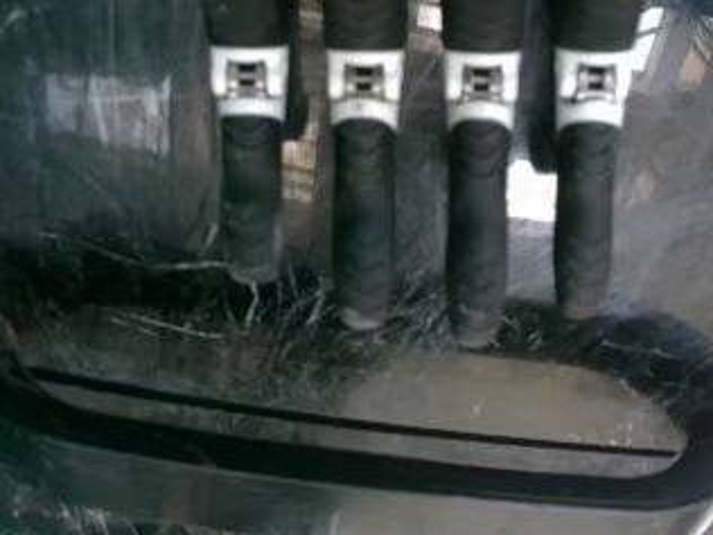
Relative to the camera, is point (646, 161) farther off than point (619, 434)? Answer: Nope.
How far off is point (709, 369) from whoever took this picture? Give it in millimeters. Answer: 216 millimetres.
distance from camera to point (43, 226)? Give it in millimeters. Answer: 194 millimetres.
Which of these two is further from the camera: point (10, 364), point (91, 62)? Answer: Point (10, 364).
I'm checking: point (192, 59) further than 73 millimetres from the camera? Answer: Yep.
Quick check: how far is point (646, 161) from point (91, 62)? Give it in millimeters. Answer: 114 millimetres.
